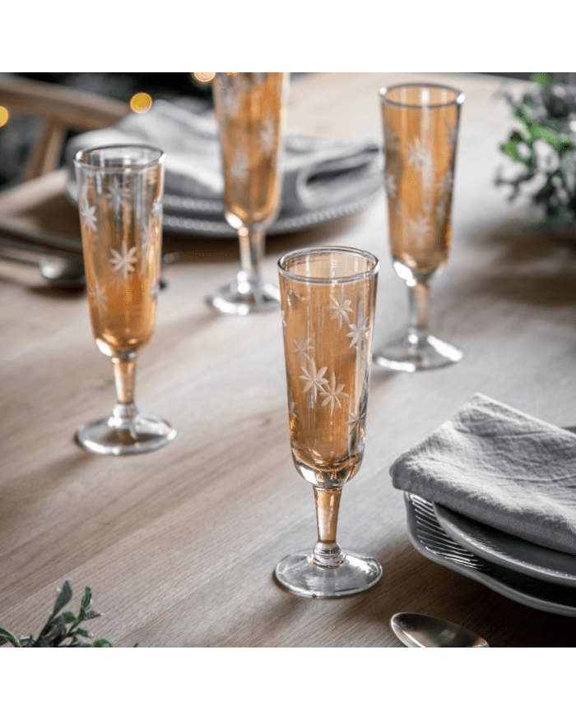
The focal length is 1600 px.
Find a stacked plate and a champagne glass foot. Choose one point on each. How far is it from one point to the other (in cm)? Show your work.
Stacked plate: pixel (285, 223), depth ≈ 135.2 cm
Champagne glass foot: pixel (327, 577), depth ≈ 86.8 cm
Gap across the image ≈ 23.5 cm
Depth gap = 135.2 - 86.8 = 48.4 cm
Distance = sqrt(gap across the image^2 + depth gap^2) = sqrt(23.5^2 + 48.4^2) = 53.8 cm
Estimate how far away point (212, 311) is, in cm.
124.2
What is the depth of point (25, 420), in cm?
106.3
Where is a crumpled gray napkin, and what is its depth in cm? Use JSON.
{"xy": [202, 159], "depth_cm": 145.3}
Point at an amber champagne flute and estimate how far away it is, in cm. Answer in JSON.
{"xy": [327, 400], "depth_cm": 82.3}
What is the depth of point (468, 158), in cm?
156.5
